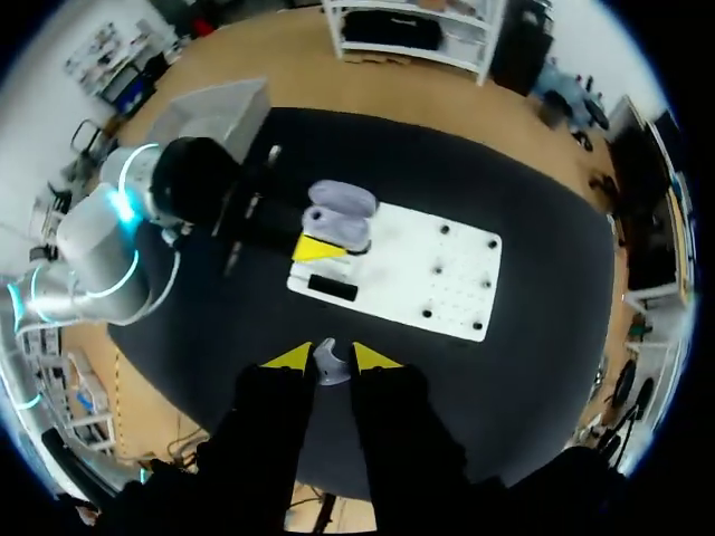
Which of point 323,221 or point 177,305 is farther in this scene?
point 177,305

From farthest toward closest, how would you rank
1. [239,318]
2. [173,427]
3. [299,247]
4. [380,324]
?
1. [173,427]
2. [239,318]
3. [380,324]
4. [299,247]

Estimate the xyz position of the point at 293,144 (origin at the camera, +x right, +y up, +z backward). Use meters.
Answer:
(-0.088, 0.212, -0.389)

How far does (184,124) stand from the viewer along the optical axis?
0.464 meters

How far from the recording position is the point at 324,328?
323mm

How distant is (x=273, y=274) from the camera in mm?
347

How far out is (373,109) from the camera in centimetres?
125.9

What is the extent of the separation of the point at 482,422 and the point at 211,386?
45.6 centimetres

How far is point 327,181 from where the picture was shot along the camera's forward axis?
16.5cm

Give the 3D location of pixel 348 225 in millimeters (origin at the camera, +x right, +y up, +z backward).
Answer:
(5, 25, -166)

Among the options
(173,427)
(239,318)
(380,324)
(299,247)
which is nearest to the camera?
(299,247)

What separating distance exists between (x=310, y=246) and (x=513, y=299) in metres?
0.314

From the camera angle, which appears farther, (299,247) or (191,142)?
(299,247)

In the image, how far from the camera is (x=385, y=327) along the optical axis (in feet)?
1.024

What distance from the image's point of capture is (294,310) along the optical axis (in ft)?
1.093

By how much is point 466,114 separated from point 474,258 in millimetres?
1436

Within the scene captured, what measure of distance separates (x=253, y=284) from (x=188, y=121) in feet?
1.706

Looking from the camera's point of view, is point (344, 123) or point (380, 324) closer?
point (380, 324)

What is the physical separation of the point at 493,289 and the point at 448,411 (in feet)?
0.637

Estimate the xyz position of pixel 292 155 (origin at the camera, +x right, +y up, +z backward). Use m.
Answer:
(-0.087, 0.186, -0.384)

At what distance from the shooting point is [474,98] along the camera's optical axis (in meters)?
1.189

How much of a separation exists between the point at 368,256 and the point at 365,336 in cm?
11.2

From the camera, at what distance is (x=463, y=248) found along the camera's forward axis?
310mm
